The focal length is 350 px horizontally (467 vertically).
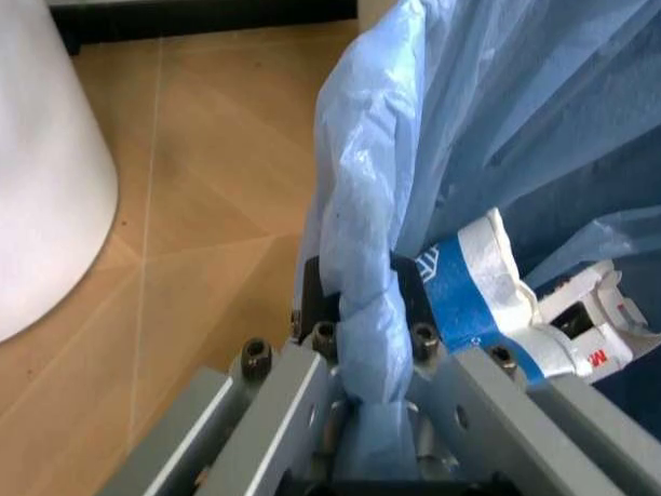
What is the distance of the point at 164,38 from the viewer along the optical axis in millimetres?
753

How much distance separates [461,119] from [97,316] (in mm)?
510

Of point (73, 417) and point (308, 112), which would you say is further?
point (308, 112)

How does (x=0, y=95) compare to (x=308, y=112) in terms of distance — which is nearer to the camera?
(x=0, y=95)

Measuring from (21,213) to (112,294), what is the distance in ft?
0.462

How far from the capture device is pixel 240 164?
615 mm

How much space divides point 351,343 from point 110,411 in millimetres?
457

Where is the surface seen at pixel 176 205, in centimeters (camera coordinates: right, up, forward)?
(-25.2, 5.2, 57.0)

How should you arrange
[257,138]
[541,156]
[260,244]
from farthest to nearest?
1. [257,138]
2. [260,244]
3. [541,156]

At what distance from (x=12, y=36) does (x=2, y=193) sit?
0.393 feet

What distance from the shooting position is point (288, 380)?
0.081 m

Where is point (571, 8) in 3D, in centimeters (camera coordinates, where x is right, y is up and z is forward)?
(10.4, 7.7, 15.1)

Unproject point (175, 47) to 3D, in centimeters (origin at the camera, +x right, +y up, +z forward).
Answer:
(-33.2, 32.3, 74.2)

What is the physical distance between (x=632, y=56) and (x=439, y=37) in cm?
9.6

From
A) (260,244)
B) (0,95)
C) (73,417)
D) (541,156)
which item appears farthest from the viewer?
(260,244)

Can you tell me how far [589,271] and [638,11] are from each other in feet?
0.335

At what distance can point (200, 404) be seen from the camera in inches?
3.13

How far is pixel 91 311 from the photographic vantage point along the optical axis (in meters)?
0.481

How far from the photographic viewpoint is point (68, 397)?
432 mm

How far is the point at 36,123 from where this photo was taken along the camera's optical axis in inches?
14.82

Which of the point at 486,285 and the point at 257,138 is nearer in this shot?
the point at 486,285

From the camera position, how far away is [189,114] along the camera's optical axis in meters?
0.662

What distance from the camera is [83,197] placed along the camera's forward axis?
1.527ft
